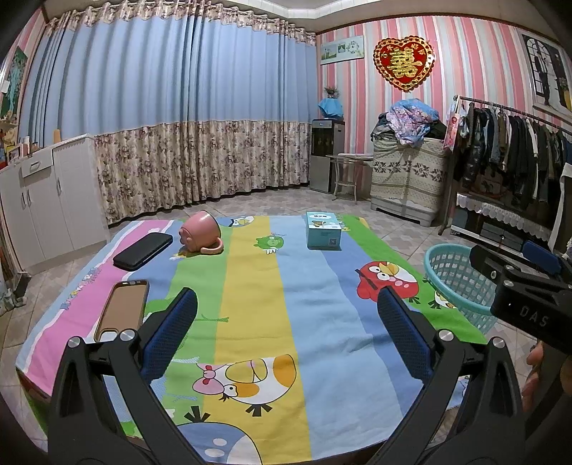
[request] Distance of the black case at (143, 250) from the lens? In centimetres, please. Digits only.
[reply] 40.9
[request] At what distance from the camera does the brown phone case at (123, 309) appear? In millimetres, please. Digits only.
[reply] 257
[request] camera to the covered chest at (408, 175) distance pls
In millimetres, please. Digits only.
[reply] 1904
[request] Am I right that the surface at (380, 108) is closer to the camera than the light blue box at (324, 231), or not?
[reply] No.
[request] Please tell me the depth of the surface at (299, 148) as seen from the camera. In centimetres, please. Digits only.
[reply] 304.7
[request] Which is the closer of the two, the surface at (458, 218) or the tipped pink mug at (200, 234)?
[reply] tipped pink mug at (200, 234)
